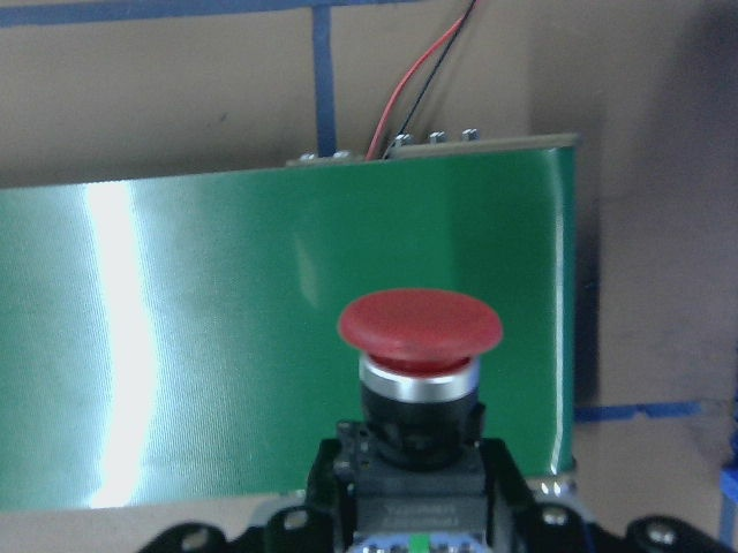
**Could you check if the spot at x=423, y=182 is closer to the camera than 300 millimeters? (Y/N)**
Y

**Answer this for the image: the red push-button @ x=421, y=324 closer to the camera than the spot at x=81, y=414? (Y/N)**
Y

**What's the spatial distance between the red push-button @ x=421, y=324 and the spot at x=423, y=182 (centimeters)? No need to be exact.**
It comes to 10 centimeters.

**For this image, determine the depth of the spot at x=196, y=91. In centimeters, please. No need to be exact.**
I'd estimate 29 centimeters.

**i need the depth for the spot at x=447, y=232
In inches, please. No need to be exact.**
Looks like 9 inches.

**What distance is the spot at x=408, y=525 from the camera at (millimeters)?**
Around 136 millimeters.

